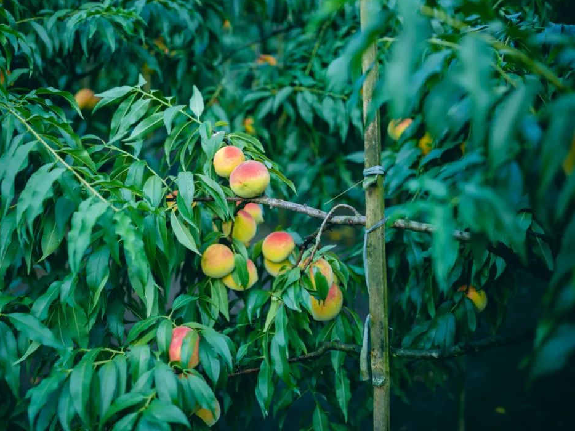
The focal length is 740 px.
<question>From where this photo was taken, how far away is the wooden branch bark at (407, 352) (m)? Just the number.</question>
<answer>1.36</answer>
<question>the peach at (178, 345), width
In m, please. Just the number.</question>
<answer>0.08</answer>
<question>Find the real distance, not the image one, between the peach at (178, 345) and the wooden branch bark at (407, 352). In m, please. Just the number.</question>
<answer>0.42</answer>
<question>What's the camera depth reading for the peach at (178, 345) (m)? Just the number.</question>
<answer>1.31</answer>
